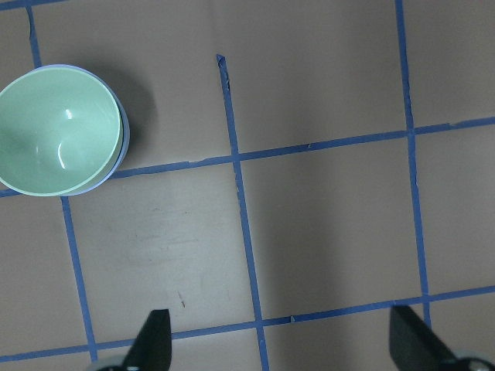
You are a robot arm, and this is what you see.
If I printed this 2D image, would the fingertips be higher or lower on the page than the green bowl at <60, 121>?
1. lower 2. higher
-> 1. lower
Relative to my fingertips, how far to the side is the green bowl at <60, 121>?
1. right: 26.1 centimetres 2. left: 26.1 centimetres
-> 2. left: 26.1 centimetres
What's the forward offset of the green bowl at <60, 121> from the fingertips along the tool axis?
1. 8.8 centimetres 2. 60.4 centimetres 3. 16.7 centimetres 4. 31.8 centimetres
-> 4. 31.8 centimetres
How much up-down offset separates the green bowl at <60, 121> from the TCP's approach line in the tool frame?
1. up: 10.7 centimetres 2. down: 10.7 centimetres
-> 1. up: 10.7 centimetres
